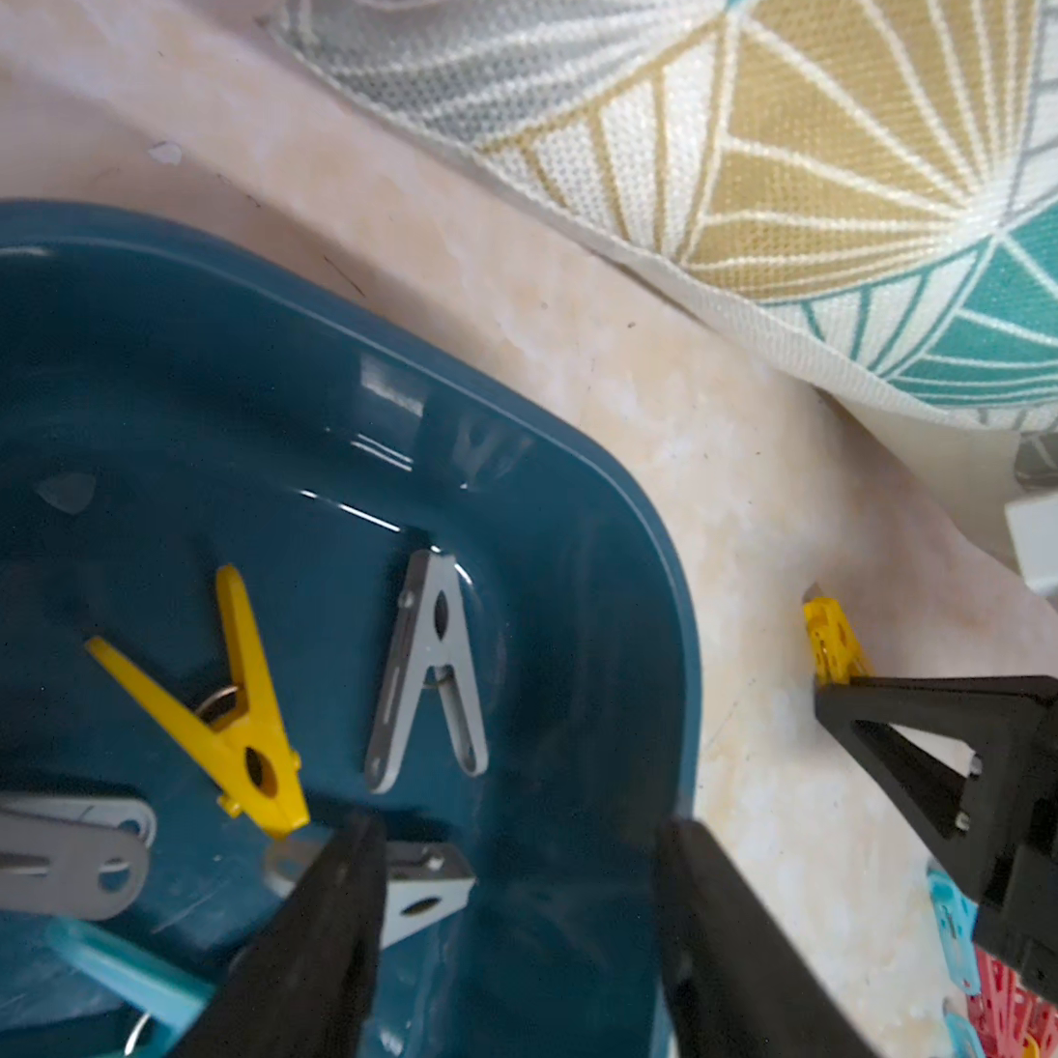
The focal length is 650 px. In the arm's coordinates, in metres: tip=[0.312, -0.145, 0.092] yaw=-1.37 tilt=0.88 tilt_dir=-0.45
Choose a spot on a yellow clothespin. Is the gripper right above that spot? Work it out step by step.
Yellow clothespin: pixel (239, 747)
Going straight down, the gripper lands at: (327, 768)
Error right in the image ≈ -0.023 m
Error up in the image ≈ 0.009 m
Image right, in the arm's axes = (cos(yaw), sin(yaw)) = (cos(-1.37), sin(-1.37)) = (0.199, -0.980)
Image up, in the arm's axes = (-sin(yaw), cos(yaw)) = (0.980, 0.199)
Move = error right · image right + error up · image up = -0.023 · (0.199, -0.980) + 0.009 · (0.980, 0.199) = (0.004, 0.024) m
Goal = tip + move = (0.312, -0.145) + (0.004, 0.024) = (0.316, -0.121) m
Length of the move = √(0.004² + 0.024²) = 0.024 m
Lined up (within 0.02 m)? 0.024 ≥ 0.02, so no
